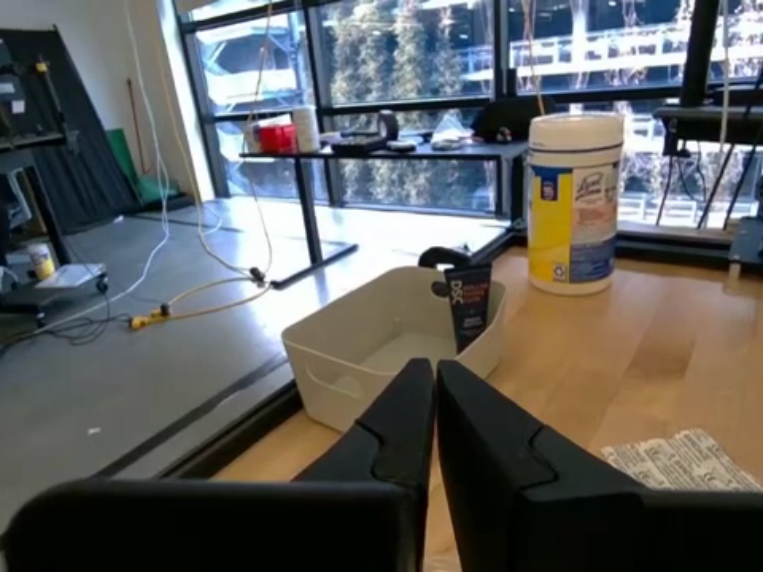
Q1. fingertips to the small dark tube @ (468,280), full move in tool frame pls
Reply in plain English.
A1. Shift 0.069 metres right, 0.102 metres down and 0.366 metres forward.

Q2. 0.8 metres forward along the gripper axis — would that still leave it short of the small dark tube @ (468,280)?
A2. Nope.

